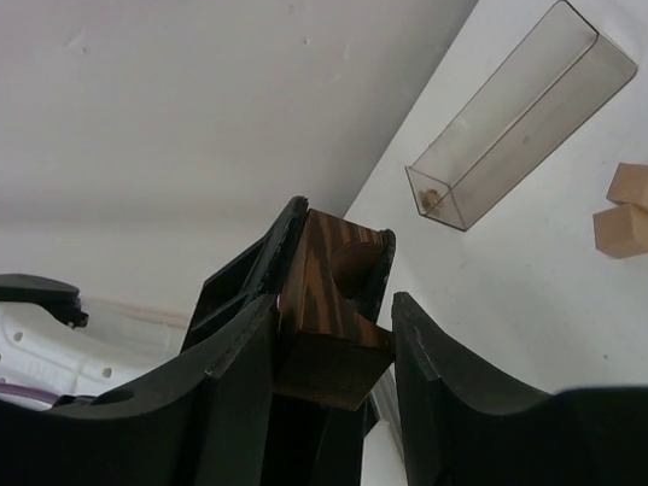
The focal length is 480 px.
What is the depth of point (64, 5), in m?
0.578
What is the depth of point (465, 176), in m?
0.513
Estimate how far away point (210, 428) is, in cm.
7.3
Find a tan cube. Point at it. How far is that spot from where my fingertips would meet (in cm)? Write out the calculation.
Where the fingertips would meet: pixel (336, 302), depth: about 14.9 cm
Tan cube: pixel (625, 226), depth: about 34.0 cm
Forward = object depth - fingertip depth = 34.0 - 14.9 = 19.1 cm
Right of the fingertips: about 20.1 cm
Down from the fingertips: about -3.0 cm
Total distance = sqrt(forward^2 + right^2 + down^2) = sqrt(19.1^2 + 20.1^2 + (-3.0)^2) = 27.9 cm
